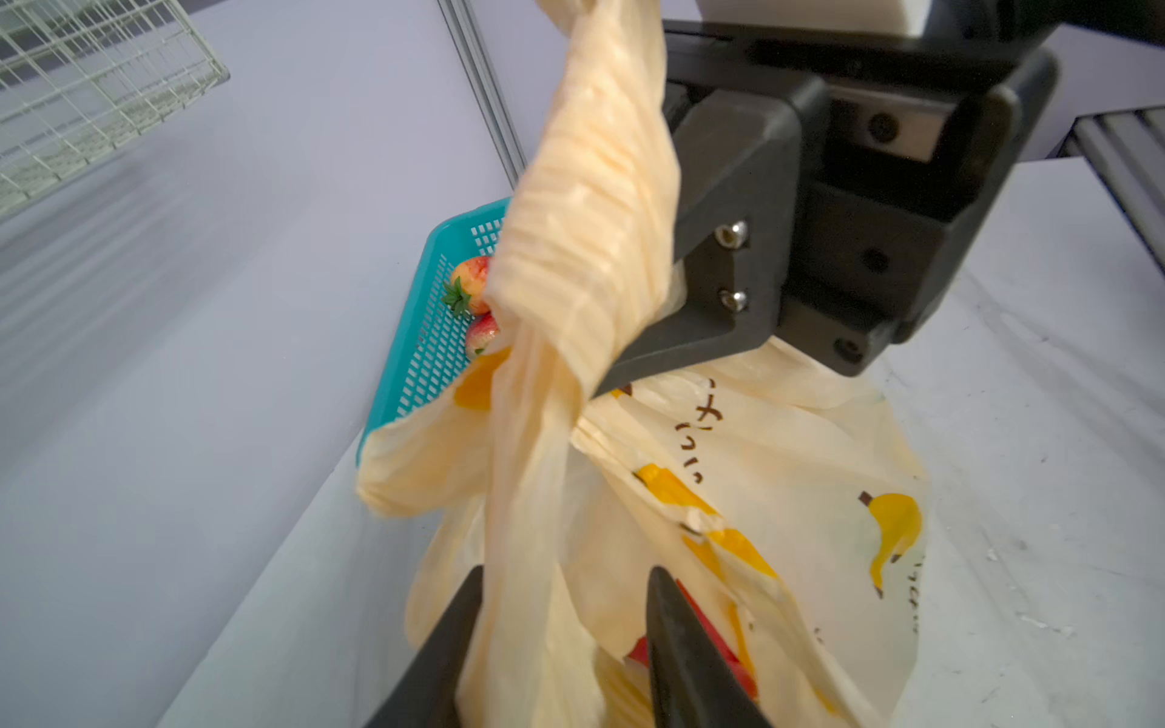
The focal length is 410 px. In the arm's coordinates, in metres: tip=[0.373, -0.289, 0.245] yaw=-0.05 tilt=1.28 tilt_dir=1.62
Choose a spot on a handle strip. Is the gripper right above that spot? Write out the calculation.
Handle strip: pixel (586, 220)
Spot straight below the gripper: (687, 724)
Error right in the image ≈ 0.026 m, ignoring height (the point only appears left of the landing spot because of the viewpoint)
Error up in the image ≈ 0.023 m
Image right, in the arm's axes = (cos(yaw), sin(yaw)) = (cos(-0.05), sin(-0.05)) = (0.999, -0.050)
Image up, in the arm's axes = (-sin(yaw), cos(yaw)) = (0.050, 0.999)
Move = error right × image right + error up × image up = 0.026 × (0.999, -0.050) + 0.023 × (0.050, 0.999) = (0.027, 0.022) m
Target = tip + move = (0.373, -0.289) + (0.027, 0.022) = (0.400, -0.267) m
Distance to move = √(0.027² + 0.022²) = 0.035 m
Lined up (within 0.02 m)? 0.035 ≥ 0.02, so no
